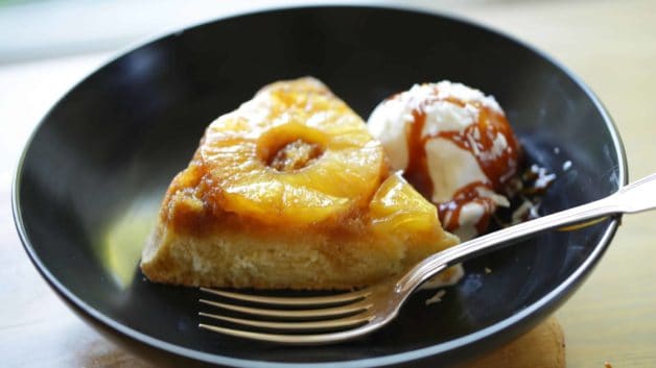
i wonder if the pineapple upside down cake is wider than 2 inches
(Y/N) Y.
Work out how long the fork tines is. Answer in a sentence. I'd guess 2.2 inches.
What does the caramelized pineapple slice located at <294, 155> measure across? Tell me briefly. Around 2.6 inches across.
How far apart are the scoop of vanilla ice cream located at <447, 148> and the pineapple upside down cake located at <291, 202> in real space, point to point? Tell me briefly. 2.8 inches or so.
The scoop of vanilla ice cream and the fork tines: which of them is farther from the lens? Tell me briefly. The scoop of vanilla ice cream, I'd say.
I'm wondering whether the scoop of vanilla ice cream is less wide than 1.4 inches. (Y/N) N.
